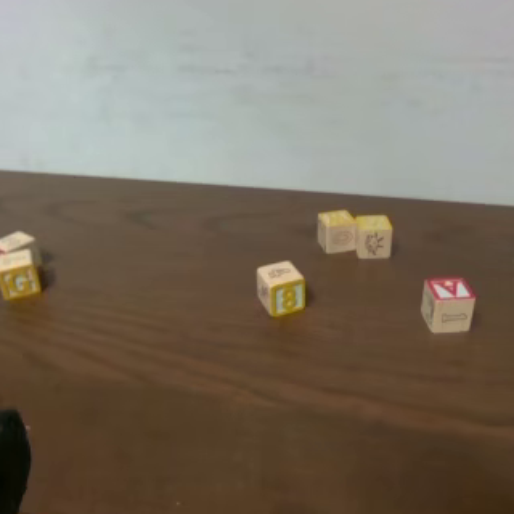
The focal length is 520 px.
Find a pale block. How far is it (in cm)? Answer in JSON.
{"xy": [338, 228], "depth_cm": 48.1}
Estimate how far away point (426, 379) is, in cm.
34.5
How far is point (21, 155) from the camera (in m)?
0.72
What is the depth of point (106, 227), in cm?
56.4
